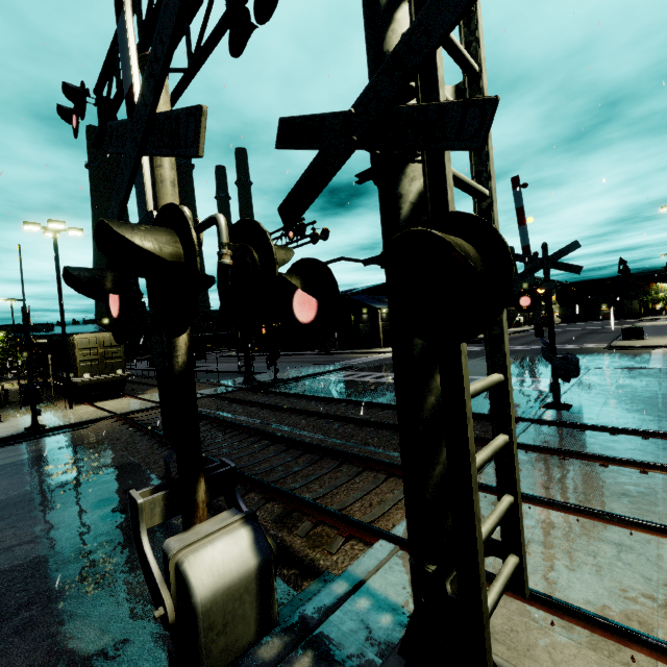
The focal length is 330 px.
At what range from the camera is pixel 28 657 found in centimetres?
368

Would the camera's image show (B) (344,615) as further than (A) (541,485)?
No

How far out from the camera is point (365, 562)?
14.1 feet

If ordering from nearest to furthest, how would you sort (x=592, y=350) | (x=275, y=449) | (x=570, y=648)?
(x=570, y=648) < (x=275, y=449) < (x=592, y=350)

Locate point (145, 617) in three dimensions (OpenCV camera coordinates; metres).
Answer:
(-2.30, 3.47, 4.08)

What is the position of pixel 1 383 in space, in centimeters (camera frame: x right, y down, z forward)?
(-4463, 666, 4484)

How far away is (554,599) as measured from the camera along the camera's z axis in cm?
335

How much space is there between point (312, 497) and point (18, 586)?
4.45 m

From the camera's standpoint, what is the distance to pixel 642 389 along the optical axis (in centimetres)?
1184

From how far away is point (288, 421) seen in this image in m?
12.5

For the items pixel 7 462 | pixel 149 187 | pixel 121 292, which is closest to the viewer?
pixel 121 292

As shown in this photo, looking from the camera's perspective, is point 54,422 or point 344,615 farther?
point 54,422

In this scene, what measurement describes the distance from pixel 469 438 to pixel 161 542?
19.4 feet

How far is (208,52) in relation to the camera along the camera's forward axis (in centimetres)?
543

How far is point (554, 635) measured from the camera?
3131 mm

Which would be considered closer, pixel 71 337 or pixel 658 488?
pixel 658 488

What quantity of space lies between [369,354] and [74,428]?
29928 mm

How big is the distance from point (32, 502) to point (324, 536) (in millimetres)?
7114

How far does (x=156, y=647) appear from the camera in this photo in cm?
366

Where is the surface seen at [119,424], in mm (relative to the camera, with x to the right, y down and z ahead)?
(-8930, 3802, 13906)

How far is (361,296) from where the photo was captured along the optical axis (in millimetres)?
49406

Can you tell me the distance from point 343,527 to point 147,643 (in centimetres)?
269

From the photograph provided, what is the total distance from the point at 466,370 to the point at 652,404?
11.9m
